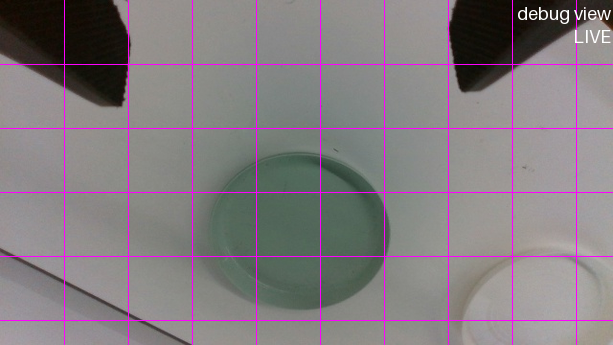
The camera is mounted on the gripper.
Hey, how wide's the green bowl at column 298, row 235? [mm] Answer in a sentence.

The real-world width of the green bowl at column 298, row 235 is close to 189 mm.

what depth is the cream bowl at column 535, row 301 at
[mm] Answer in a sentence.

The camera depth at the cream bowl at column 535, row 301 is 498 mm.

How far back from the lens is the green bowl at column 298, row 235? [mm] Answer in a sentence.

The estimated depth of the green bowl at column 298, row 235 from the camera is 467 mm.

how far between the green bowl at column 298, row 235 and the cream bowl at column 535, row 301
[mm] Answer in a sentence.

The segment joining the green bowl at column 298, row 235 and the cream bowl at column 535, row 301 has a length of 283 mm.

